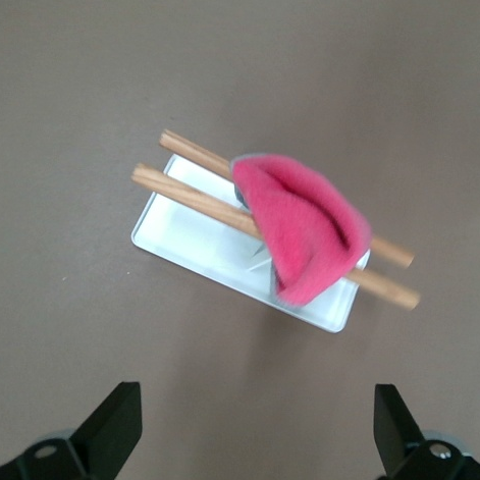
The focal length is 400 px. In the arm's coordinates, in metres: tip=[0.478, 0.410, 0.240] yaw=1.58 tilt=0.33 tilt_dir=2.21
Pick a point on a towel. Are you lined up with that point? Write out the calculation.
Towel: at (316, 235)
Where the gripper would land: (210, 328)
Error right in the picture: about 0.059 m
Error up in the picture: about 0.076 m
Picture right, in the arm's axes = (cos(yaw), sin(yaw)) = (cos(1.58), sin(1.58)) = (-0.009, 1.000)
Picture up, in the arm's axes = (-sin(yaw), cos(yaw)) = (-1.000, -0.009)
Move = error right * picture right + error up * picture up = 0.059 * (-0.009, 1.000) + 0.076 * (-1.000, -0.009) = (-0.077, 0.058) m
New position = tip + move = (0.478, 0.410) + (-0.077, 0.058) = (0.401, 0.468) m
Distance to move = sqrt((-0.077)^2 + 0.058^2) = 0.096 m
Lined up (within 0.02 m)? 0.096 >= 0.02, so no
